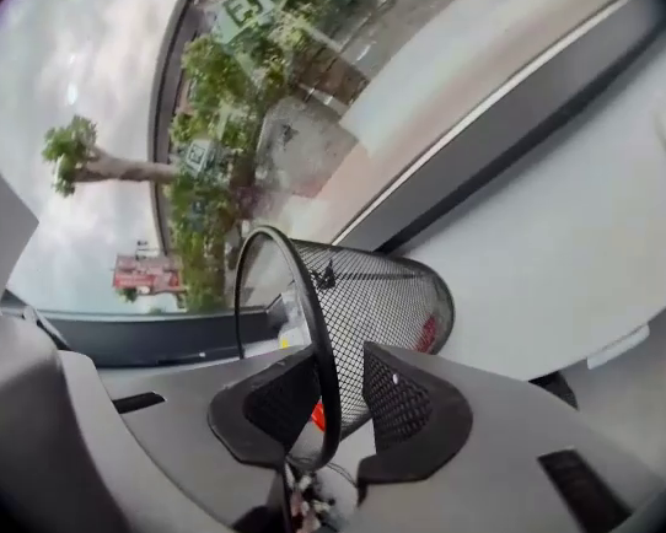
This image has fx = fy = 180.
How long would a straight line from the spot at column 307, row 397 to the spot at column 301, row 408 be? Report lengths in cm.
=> 0.8 cm
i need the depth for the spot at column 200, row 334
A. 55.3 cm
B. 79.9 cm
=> A
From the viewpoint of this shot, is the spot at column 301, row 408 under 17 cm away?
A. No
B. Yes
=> B
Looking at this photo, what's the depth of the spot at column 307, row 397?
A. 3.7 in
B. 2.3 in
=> A
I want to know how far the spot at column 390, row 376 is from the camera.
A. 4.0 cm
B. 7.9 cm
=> B
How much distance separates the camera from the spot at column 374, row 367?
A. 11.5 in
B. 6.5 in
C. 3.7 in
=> C
